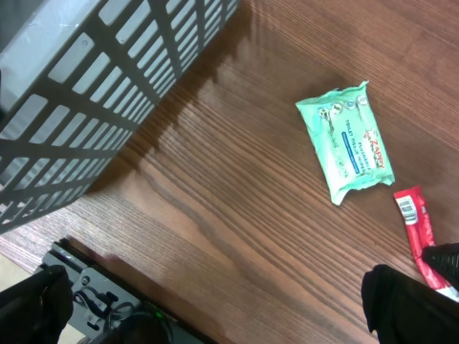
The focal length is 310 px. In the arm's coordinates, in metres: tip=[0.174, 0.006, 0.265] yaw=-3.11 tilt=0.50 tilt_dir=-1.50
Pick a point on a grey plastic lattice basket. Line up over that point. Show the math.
Grey plastic lattice basket: pixel (88, 57)
Spot straight below the gripper: (224, 210)
Offset right in the image ≈ -0.068 m
Offset up in the image ≈ 0.092 m
Image right, in the arm's axes = (cos(yaw), sin(yaw)) = (cos(-3.11), sin(-3.11)) = (-1.000, -0.032)
Image up, in the arm's axes = (-sin(yaw), cos(yaw)) = (0.032, -1.000)
Move = offset right × image right + offset up × image up = -0.068 × (-1.000, -0.032) + 0.092 × (0.032, -1.000) = (0.071, -0.090) m
Goal = tip + move = (0.174, 0.006) + (0.071, -0.090) = (0.245, -0.084) m
Length of the move = √(0.071² + (-0.090)²) = 0.115 m
Lined up before moving (within 0.02 m)? 0.115 ≥ 0.02, so no
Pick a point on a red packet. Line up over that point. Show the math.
Red packet: pixel (408, 197)
Spot straight below the gripper: (224, 210)
Offset right in the image ≈ 0.214 m
Offset up in the image ≈ 0.018 m
Image right, in the arm's axes = (cos(yaw), sin(yaw)) = (cos(-3.11), sin(-3.11)) = (-1.000, -0.032)
Image up, in the arm's axes = (-sin(yaw), cos(yaw)) = (0.032, -1.000)
Move = offset right × image right + offset up × image up = 0.214 × (-1.000, -0.032) + 0.018 × (0.032, -1.000) = (-0.213, -0.025) m
Goal = tip + move = (0.174, 0.006) + (-0.213, -0.025) = (-0.039, -0.019) m
Length of the move = √((-0.213)² + (-0.025)²) = 0.214 m
Lined up before moving (within 0.02 m)? 0.214 ≥ 0.02, so no
